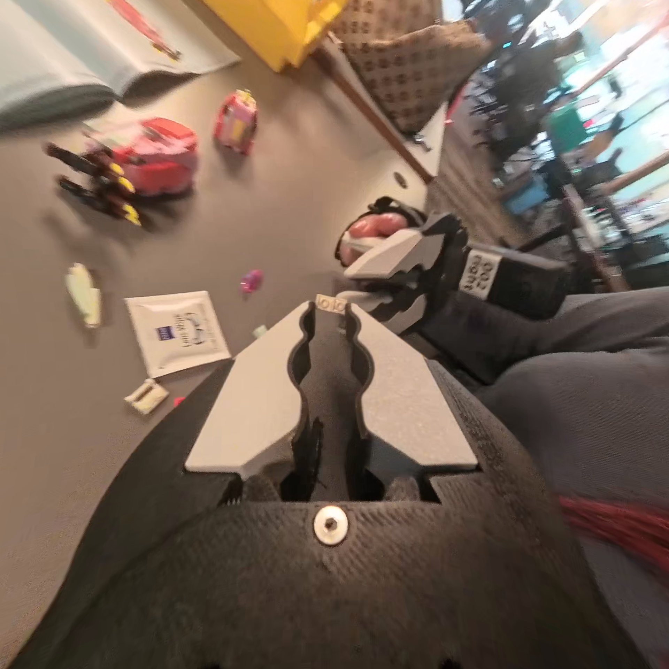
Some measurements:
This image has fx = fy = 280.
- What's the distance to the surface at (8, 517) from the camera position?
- 12.3cm
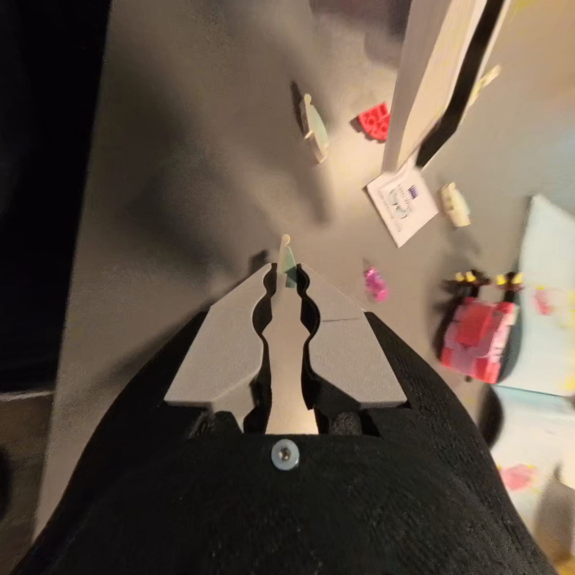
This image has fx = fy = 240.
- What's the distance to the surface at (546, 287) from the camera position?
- 25.4cm
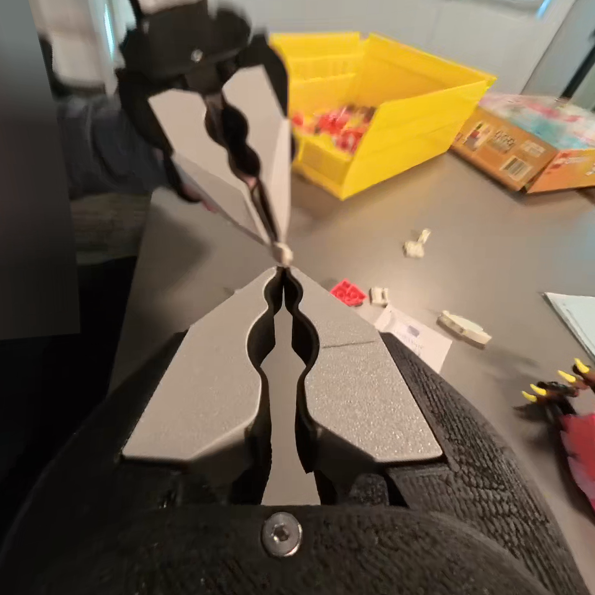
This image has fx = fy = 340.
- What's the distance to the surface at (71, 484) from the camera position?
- 5.9cm
